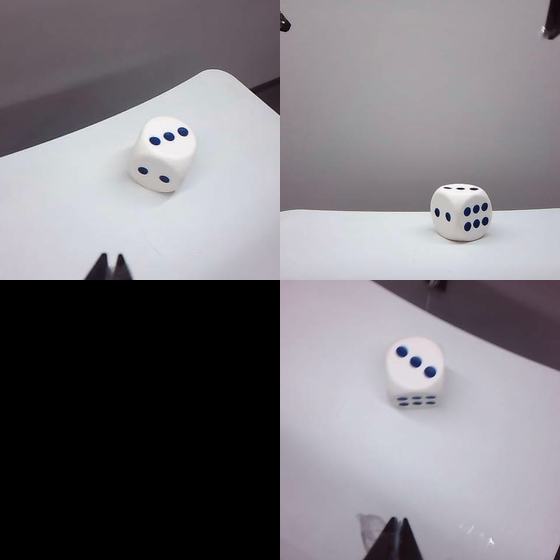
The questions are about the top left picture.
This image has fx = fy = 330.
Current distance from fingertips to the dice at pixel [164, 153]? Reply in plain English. Straight-line range from the fingertips to the dice at pixel [164, 153]: 34.6 centimeters.
